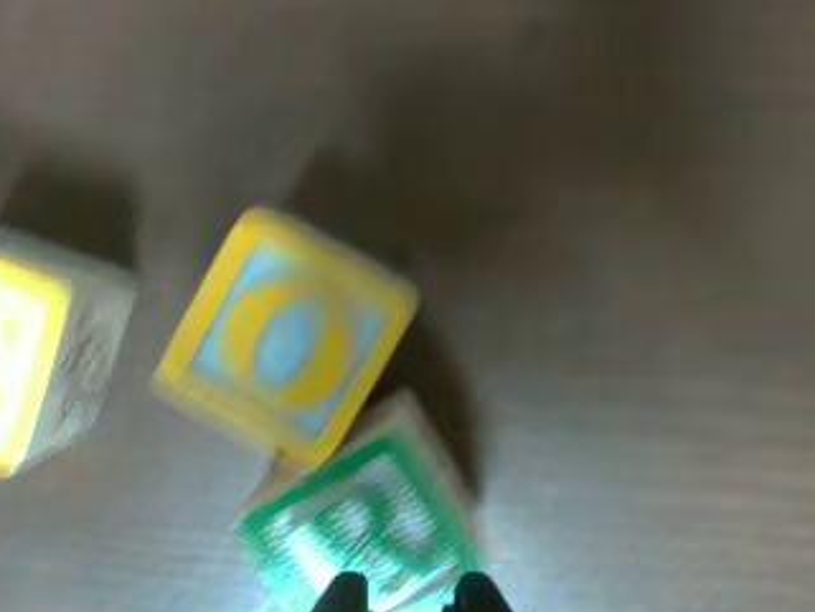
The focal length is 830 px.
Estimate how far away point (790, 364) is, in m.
0.153
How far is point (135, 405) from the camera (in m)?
0.157
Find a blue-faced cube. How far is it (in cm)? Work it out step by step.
Location: (298, 318)
Opposite edges: (235, 429), (337, 245)
Size in pixels = √((337 - 235)² + (429 - 245)²) = 210 px
Actual size ≈ 3.2 cm
Distance = focal length × actual size / size in pixels = 830 × 3.2 / 210 = 12.6 cm
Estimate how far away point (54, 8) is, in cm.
14.9
